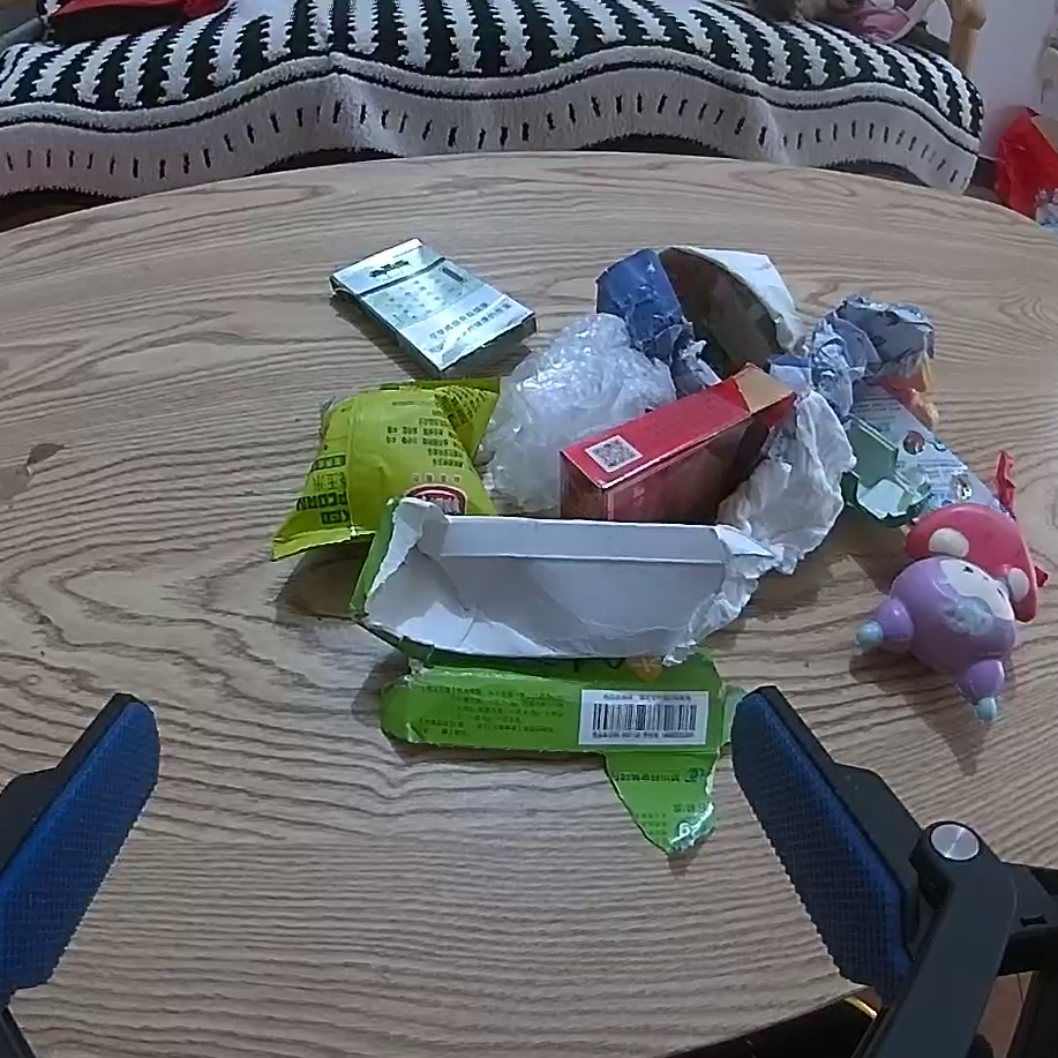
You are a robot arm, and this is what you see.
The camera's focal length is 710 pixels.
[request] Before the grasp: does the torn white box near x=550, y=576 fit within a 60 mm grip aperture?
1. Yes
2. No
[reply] 1. Yes
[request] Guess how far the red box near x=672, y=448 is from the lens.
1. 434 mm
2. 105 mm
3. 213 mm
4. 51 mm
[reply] 3. 213 mm
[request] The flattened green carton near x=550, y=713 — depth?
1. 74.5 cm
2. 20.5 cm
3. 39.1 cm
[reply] 2. 20.5 cm
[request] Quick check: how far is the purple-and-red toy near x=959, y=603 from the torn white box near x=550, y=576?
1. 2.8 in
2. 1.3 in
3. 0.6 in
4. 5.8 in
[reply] 4. 5.8 in
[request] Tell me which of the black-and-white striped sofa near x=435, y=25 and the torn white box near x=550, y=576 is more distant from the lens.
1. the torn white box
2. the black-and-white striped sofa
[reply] 2. the black-and-white striped sofa
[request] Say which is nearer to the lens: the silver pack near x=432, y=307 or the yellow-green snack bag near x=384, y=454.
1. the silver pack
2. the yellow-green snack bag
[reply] 2. the yellow-green snack bag
